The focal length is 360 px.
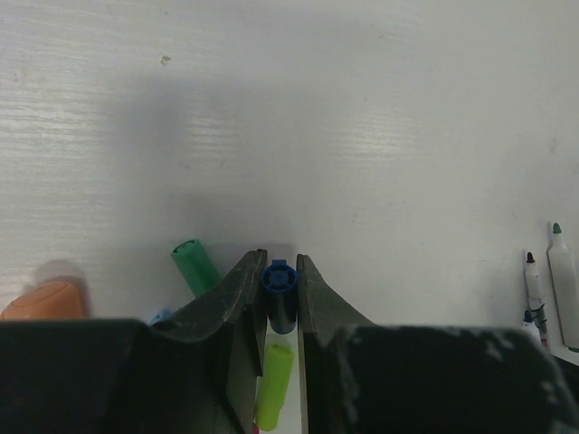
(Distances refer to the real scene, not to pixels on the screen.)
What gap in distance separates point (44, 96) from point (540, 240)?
0.271 metres

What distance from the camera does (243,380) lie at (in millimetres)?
87

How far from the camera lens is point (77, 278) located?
0.430ft

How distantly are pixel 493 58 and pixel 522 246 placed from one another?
0.377 feet

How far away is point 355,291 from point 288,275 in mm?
70

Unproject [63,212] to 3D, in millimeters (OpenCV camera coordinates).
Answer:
(-82, -3, 125)

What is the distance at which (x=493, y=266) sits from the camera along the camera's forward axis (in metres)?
0.214

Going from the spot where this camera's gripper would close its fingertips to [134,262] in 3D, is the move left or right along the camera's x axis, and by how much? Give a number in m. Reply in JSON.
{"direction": "left", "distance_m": 0.058}

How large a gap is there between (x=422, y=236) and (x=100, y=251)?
0.497 feet

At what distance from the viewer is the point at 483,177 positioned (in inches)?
7.69

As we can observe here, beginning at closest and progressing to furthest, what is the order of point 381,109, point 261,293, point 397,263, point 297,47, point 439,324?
point 261,293
point 297,47
point 381,109
point 397,263
point 439,324

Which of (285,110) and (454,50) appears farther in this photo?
(454,50)

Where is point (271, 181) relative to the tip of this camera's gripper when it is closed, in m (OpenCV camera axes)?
(-0.005, -0.033, 0.002)

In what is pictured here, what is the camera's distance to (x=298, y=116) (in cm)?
14.9

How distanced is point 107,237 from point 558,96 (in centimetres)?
24.8

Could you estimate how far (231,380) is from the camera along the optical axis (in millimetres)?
71

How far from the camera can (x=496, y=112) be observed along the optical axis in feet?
0.620

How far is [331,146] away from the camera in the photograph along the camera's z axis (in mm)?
158

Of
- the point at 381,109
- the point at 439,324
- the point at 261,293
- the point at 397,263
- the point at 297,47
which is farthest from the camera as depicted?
the point at 439,324

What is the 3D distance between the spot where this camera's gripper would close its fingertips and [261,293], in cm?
3.0

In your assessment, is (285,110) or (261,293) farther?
(285,110)

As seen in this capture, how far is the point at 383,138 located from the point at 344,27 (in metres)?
0.051

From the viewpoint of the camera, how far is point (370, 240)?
0.579 ft

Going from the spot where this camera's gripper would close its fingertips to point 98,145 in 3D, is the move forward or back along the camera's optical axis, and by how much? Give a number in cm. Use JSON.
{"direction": "back", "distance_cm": 2.5}

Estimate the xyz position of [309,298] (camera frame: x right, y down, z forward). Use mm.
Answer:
(4, 21, 94)

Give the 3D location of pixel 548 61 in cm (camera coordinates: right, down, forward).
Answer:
(14.2, -8.9, 19.4)
